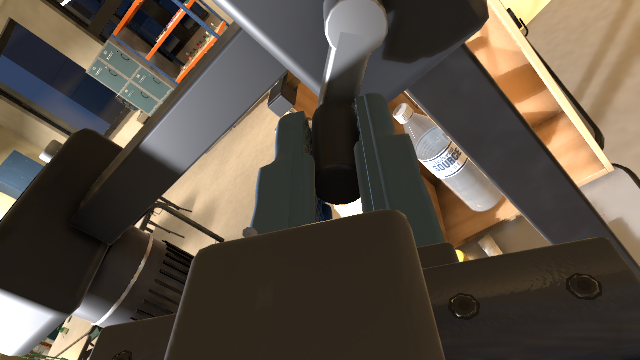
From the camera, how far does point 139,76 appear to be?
5.184 meters

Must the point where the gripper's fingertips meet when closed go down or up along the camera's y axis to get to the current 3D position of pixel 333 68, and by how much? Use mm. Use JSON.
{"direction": "up", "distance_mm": 21}

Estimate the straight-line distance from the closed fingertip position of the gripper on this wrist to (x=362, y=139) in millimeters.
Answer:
32

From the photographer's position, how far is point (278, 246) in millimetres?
56

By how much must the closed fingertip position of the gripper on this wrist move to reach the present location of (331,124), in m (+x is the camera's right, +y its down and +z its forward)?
(-0.003, -0.001, -0.018)

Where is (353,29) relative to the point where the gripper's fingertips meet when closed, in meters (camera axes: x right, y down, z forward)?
(0.004, -0.032, -0.021)

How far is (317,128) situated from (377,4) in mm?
44

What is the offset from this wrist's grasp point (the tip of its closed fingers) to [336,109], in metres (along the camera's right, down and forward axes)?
(-0.001, -0.008, -0.011)

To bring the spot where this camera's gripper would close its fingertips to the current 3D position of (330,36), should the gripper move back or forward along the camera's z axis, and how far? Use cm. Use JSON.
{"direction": "back", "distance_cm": 2.0}

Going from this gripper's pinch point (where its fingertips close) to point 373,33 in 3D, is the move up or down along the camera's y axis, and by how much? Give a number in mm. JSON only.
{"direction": "up", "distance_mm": 31}

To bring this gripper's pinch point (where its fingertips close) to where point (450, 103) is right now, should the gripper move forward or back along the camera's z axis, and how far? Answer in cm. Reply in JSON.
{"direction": "forward", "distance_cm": 5.9}

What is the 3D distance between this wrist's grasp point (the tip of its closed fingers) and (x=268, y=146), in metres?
4.166

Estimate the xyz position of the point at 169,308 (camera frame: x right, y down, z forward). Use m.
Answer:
(-0.110, 0.094, 0.305)

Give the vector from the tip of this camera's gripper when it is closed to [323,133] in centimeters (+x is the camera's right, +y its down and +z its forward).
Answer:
(-0.6, 0.2, -2.0)

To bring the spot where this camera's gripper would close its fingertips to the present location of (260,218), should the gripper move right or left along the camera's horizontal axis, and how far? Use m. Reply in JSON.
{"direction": "left", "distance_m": 0.022}

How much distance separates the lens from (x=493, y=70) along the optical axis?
793mm

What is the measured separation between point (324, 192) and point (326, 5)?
0.211 ft

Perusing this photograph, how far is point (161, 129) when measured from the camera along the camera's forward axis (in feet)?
0.723

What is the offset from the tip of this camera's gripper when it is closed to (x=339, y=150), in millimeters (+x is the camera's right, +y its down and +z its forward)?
(-1, 8, -30)
